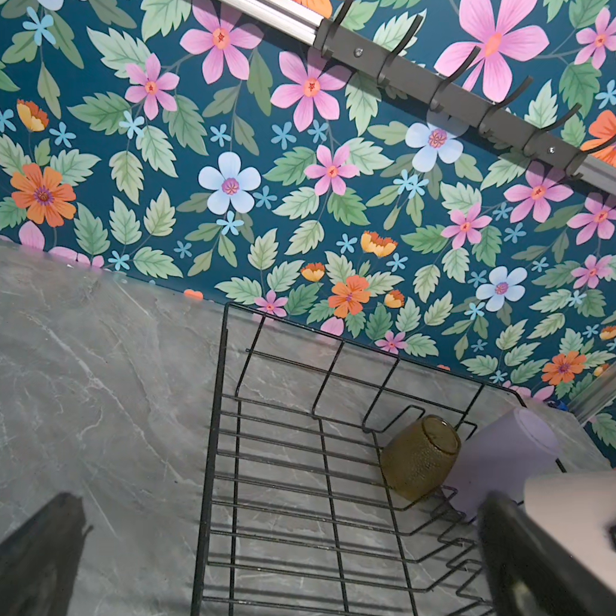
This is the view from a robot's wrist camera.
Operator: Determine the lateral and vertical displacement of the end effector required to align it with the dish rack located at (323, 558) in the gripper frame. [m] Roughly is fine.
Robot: Right by 0.05 m; down by 0.33 m
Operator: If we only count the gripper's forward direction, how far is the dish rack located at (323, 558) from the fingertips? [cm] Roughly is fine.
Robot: About 19 cm
